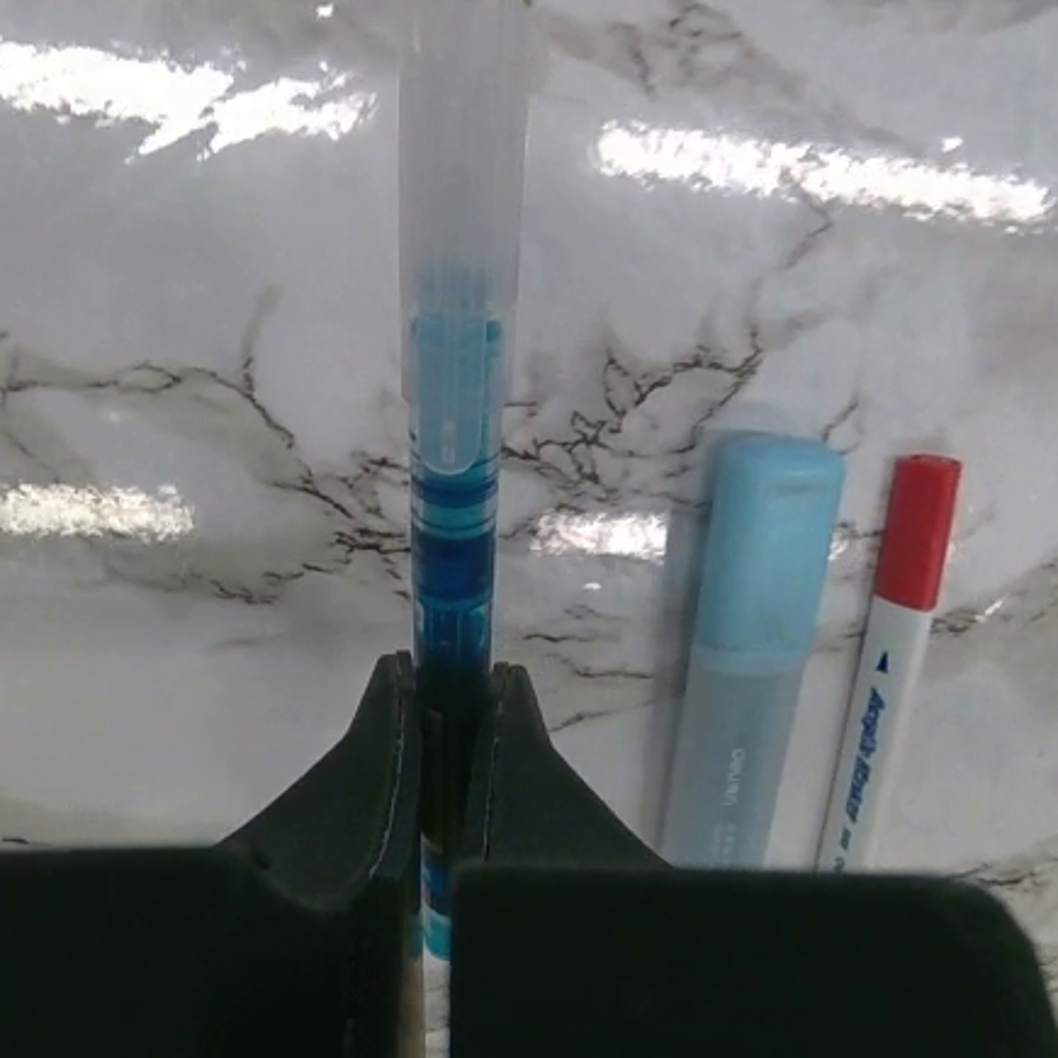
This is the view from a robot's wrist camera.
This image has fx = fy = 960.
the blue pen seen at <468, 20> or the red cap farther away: the red cap
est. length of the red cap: 3cm
